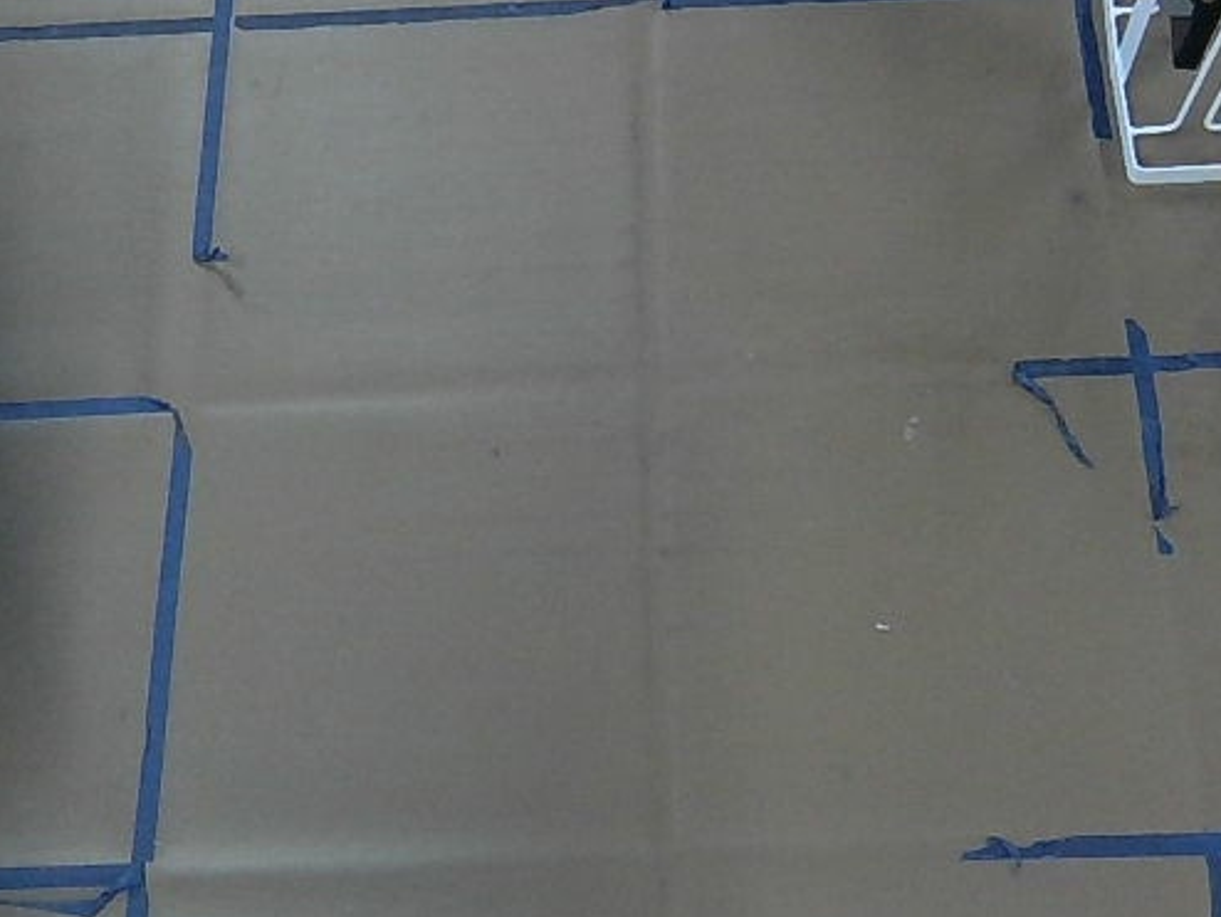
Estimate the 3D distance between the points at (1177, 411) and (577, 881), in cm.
37.5
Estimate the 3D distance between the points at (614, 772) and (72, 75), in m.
0.510
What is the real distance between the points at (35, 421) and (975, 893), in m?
0.525
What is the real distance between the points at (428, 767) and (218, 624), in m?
0.128
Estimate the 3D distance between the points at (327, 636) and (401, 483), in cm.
8.6
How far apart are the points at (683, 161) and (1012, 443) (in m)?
0.236
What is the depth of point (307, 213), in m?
0.942
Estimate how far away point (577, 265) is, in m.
0.914
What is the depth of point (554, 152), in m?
0.945
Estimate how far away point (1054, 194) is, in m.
0.916
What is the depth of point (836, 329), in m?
0.893
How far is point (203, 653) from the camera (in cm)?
83.9
